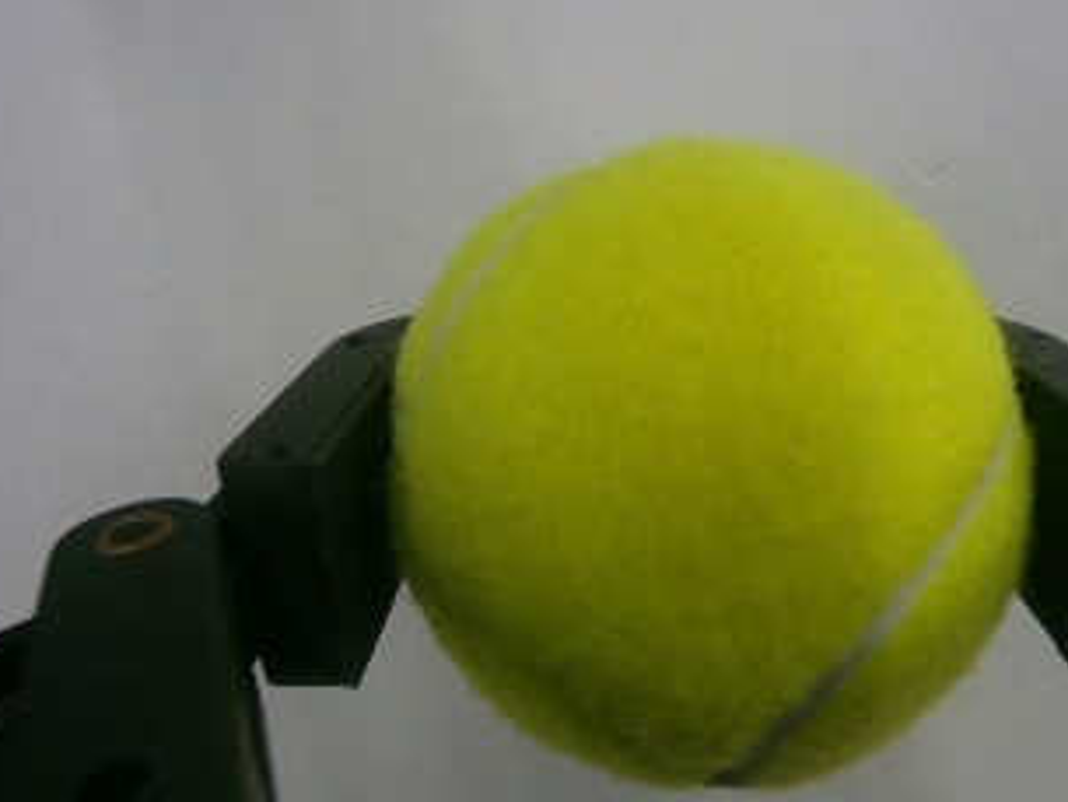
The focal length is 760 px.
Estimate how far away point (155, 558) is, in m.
0.066
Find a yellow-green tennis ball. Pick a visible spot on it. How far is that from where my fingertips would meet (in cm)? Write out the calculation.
Where the fingertips would meet: at (692, 425), depth ≈ 11.2 cm
Yellow-green tennis ball: at (712, 467), depth ≈ 6.5 cm
Forward = object depth − fingertip depth = 6.5 − 11.2 = -4.7 cm
Right of the fingertips ≈ -0.2 cm
Down from the fingertips ≈ 0.1 cm
Straight-line distance = √(forward² + right² + down²) = √((-4.7)² + (-0.2)² + 0.1²) = 4.7 cm
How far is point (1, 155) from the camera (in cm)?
19.0
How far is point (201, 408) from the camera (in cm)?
17.7
